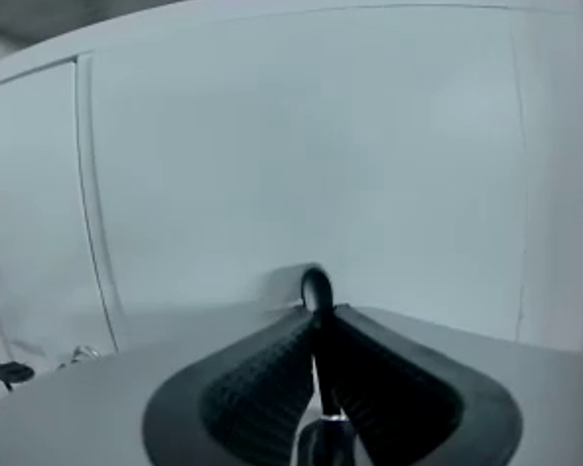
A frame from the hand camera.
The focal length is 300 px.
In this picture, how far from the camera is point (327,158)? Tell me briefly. From where the picture was taken, point (327,158) is about 4.0 inches away.
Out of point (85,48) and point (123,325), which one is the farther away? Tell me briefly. Of the pair point (85,48) and point (123,325), the one farther out is point (123,325).
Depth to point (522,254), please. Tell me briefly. The depth of point (522,254) is 4.1 inches.
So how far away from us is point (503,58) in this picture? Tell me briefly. The estimated depth of point (503,58) from the camera is 3.3 inches.
